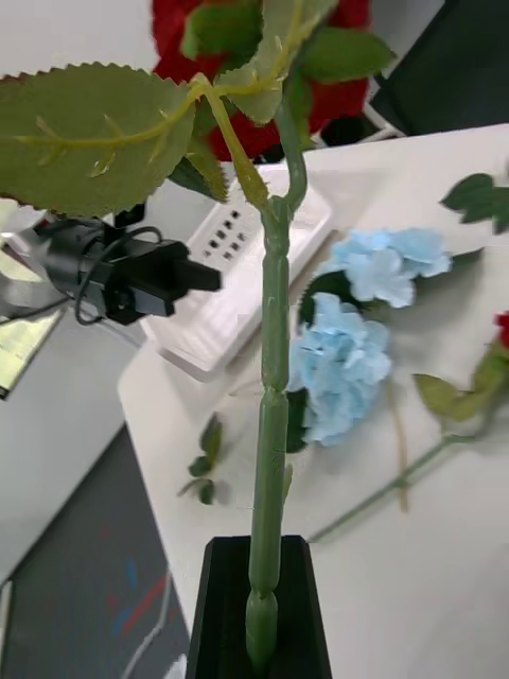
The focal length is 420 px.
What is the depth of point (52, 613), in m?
2.150
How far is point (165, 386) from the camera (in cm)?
83.5
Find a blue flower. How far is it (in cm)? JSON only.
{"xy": [341, 364], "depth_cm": 42.9}
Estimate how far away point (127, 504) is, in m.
2.191
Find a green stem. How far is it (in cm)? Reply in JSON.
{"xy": [403, 480], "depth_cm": 37.7}
